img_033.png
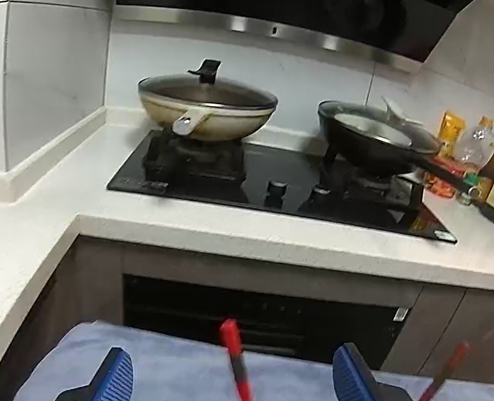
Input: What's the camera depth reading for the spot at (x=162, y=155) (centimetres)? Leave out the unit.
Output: 86.7
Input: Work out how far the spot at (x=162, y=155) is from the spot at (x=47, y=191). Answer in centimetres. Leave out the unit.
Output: 27.8
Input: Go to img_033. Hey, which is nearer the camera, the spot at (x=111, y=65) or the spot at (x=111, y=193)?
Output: spot at (x=111, y=193)
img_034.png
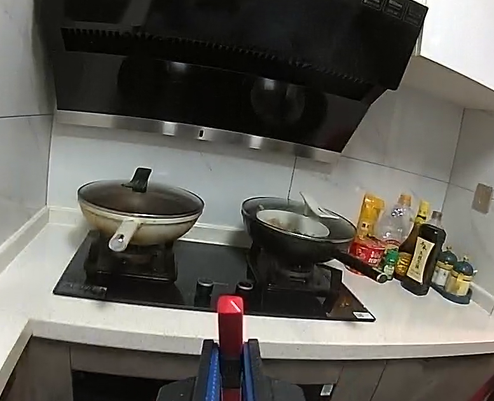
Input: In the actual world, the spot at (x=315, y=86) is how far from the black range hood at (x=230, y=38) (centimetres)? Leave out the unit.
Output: 31.1
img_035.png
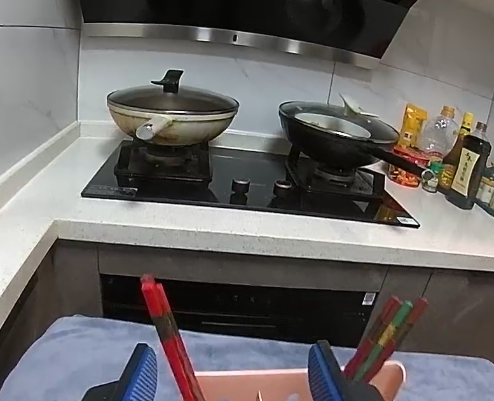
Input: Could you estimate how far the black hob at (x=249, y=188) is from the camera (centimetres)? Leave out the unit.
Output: 90.7
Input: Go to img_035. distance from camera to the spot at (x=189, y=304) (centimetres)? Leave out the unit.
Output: 77.5
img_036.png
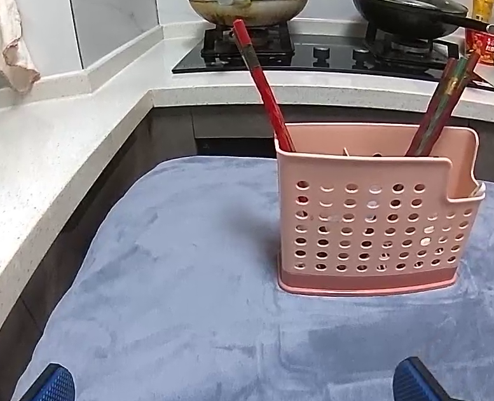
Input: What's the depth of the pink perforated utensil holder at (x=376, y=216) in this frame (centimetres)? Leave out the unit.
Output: 30.5
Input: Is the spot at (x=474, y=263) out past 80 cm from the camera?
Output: No.
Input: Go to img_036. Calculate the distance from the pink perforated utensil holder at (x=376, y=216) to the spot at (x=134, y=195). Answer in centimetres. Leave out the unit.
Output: 34.7
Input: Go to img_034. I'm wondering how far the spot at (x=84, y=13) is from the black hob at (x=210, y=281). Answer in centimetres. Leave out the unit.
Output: 69.0
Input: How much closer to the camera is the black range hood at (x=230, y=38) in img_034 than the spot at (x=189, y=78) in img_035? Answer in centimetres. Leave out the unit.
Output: 30.3
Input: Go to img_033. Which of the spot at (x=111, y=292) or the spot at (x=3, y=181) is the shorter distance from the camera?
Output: spot at (x=3, y=181)
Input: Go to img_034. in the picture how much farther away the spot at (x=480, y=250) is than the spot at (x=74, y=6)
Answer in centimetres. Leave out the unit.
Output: 44.3
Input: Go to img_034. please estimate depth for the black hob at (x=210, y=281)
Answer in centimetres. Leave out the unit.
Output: 87.6
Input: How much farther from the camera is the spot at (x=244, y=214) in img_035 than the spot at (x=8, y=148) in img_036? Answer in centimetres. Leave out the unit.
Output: 20.3
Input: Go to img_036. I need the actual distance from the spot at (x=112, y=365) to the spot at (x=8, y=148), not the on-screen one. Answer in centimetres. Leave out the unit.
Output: 47.3
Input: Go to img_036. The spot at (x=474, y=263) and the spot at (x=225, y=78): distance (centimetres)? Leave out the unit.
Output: 59.6
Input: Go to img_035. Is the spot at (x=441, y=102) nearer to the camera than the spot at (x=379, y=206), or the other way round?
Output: spot at (x=379, y=206)
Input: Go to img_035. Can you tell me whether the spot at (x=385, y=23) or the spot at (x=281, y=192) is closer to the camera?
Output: spot at (x=281, y=192)
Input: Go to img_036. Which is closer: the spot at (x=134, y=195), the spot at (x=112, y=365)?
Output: spot at (x=112, y=365)
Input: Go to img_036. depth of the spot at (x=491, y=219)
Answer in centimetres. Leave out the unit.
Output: 43.4
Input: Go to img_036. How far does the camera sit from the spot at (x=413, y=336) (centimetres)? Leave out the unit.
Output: 30.3
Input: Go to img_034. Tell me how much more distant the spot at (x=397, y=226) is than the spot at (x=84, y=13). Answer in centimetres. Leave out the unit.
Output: 55.7
